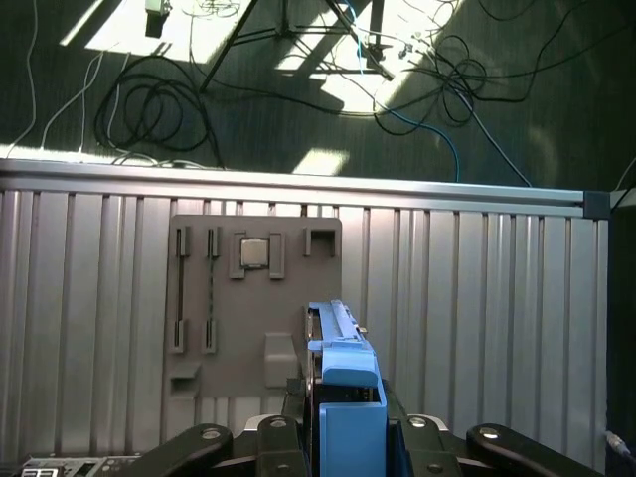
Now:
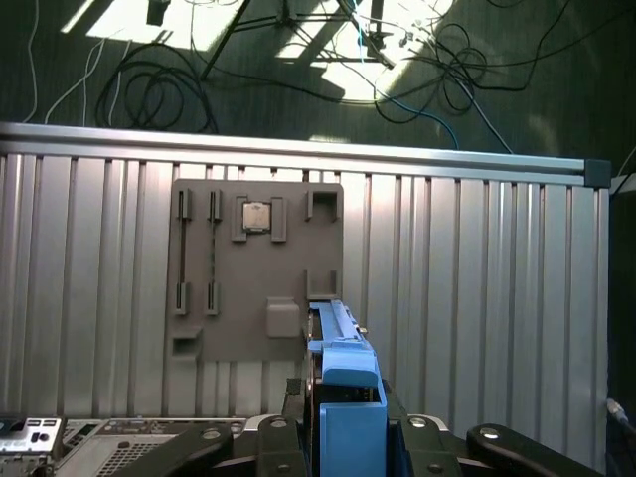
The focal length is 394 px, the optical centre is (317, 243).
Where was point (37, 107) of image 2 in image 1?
[35, 120]
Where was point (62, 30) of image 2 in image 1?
[60, 43]
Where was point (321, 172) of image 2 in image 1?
[319, 206]
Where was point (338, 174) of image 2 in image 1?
[336, 208]
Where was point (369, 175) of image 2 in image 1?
[367, 208]
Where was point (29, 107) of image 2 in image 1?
[28, 120]
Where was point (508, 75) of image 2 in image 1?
[507, 86]
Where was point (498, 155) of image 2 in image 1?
[497, 187]
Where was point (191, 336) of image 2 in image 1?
[189, 375]
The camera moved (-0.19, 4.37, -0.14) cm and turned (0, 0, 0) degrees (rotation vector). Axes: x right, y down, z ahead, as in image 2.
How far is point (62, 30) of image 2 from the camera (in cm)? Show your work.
Match in image 1: (60, 43)
Lens distortion: small
Without the rotation = (60, 43) rotated by (0, 0, 0) degrees = (60, 43)
Disparity in y = 43 - 30 = 13 px
Pixels from centre = 43 - 243 = -200 px
Depth = (focal length * move down - pixels from centre * move ahead) / disparity = (394 * 4.37 - (-200) * (-0.14)) / 13 = (1721.78 - 28) / 13 = 1693.78 / 13 = 130.3 cm
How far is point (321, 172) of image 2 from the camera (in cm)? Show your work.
Match in image 1: (319, 206)
Lens distortion: small
Without the rotation = (319, 206) rotated by (0, 0, 0) degrees = (319, 206)
Disparity in y = 206 - 172 = 34 px
Pixels from centre = 206 - 243 = -37 px
Depth = (focal length * move down - pixels from centre * move ahead) / disparity = (394 * 4.37 - (-37) * (-0.14)) / 34 = (1721.78 - 5.18) / 34 = 1716.6 / 34 = 50.5 cm
